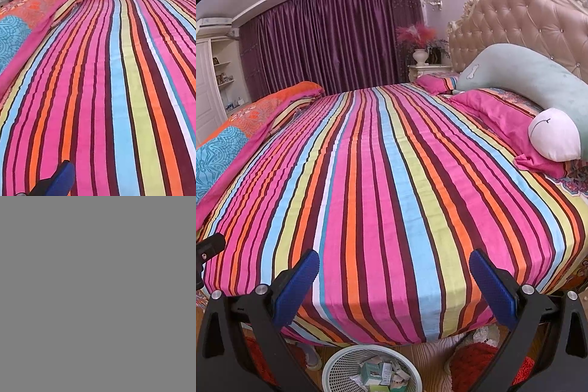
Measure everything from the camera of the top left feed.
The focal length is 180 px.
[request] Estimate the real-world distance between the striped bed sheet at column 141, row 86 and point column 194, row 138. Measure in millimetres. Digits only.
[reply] 161
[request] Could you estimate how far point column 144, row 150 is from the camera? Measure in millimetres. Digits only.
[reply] 260
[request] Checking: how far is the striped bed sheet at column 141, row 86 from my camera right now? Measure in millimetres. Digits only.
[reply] 369
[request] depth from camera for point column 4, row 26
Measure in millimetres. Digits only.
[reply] 547
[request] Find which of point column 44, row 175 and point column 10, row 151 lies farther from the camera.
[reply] point column 10, row 151
